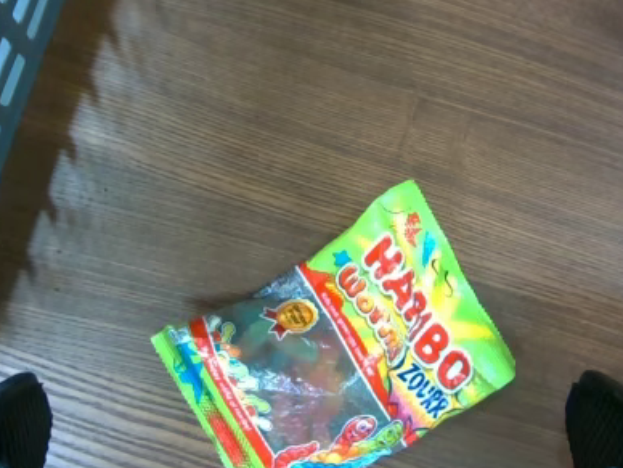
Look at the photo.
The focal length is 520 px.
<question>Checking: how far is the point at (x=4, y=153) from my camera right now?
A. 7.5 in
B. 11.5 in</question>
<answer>B</answer>
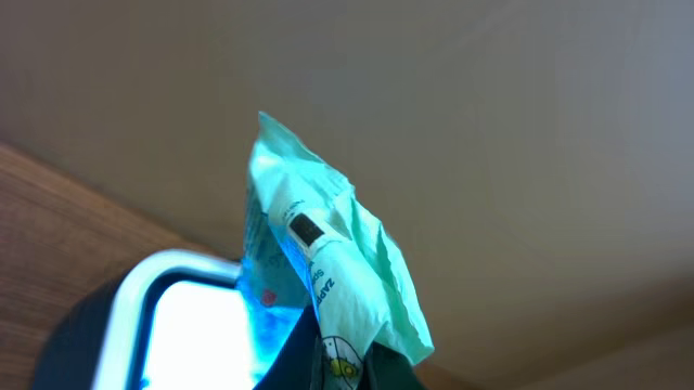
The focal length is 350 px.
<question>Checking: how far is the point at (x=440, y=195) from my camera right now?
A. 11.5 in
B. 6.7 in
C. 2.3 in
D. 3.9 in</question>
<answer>A</answer>
